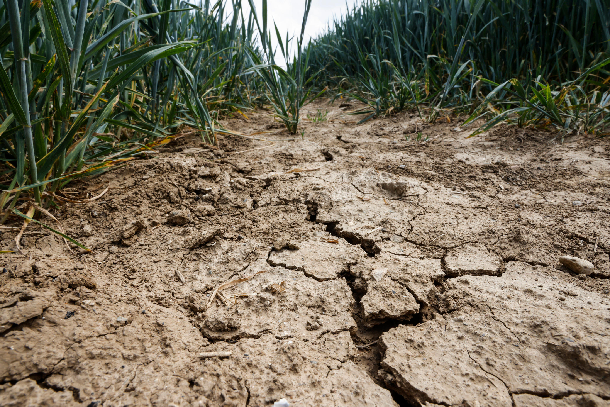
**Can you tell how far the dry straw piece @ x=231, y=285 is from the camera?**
401 millimeters.

